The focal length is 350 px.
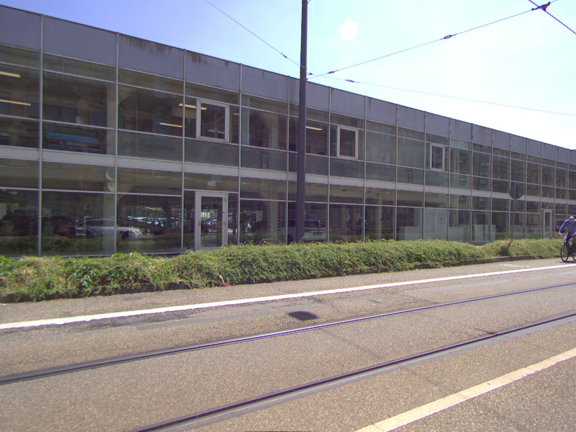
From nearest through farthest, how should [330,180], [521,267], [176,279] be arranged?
1. [176,279]
2. [521,267]
3. [330,180]

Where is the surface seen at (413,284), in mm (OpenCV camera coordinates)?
(2918, 1522, 8273)

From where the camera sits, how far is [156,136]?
12.1 metres

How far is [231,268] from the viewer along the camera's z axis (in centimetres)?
836

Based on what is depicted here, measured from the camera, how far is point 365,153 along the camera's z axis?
17423 mm

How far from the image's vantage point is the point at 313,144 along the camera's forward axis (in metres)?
21.1

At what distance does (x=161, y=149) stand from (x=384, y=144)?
1112 cm

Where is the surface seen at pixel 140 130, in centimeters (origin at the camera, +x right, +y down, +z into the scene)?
(-491, -272, 1175)

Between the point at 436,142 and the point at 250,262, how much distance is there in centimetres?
1559

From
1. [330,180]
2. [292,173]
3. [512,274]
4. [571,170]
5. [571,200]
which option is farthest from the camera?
[571,170]

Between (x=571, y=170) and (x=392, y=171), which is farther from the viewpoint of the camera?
(x=571, y=170)

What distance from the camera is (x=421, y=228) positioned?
766 inches

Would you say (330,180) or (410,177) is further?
(410,177)

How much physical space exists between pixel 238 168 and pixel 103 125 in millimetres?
4865

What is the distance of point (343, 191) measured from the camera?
17.9 m

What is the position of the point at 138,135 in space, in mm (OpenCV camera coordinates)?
(-5022, -2593, 11815)

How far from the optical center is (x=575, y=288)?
316 inches

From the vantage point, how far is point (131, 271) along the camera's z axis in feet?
24.0

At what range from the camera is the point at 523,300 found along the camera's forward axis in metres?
6.77

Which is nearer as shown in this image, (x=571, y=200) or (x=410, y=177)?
(x=410, y=177)

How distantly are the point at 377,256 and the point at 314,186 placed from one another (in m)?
6.85

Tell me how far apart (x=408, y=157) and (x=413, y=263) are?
9.02 meters

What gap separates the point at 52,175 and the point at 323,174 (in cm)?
1026
